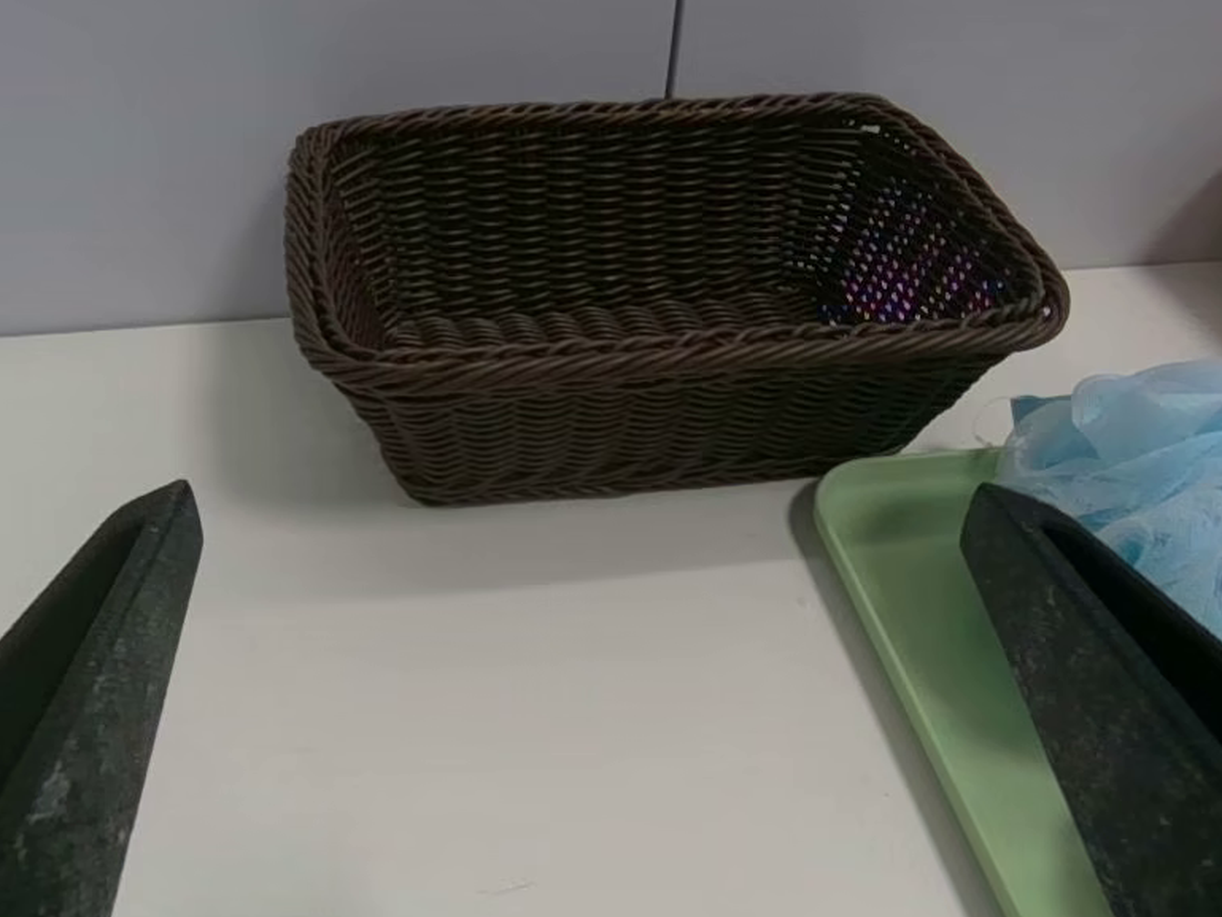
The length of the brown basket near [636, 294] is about 29.3 centimeters.
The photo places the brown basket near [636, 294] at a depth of 54.6 centimeters.
